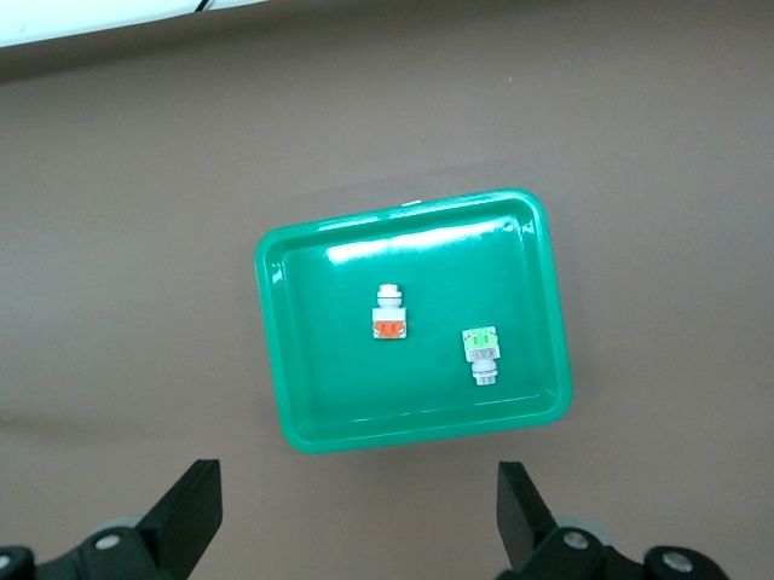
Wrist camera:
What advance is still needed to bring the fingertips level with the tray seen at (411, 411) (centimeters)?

37.9

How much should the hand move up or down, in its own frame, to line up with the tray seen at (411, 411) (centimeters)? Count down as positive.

10.8

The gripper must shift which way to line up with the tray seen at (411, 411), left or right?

right

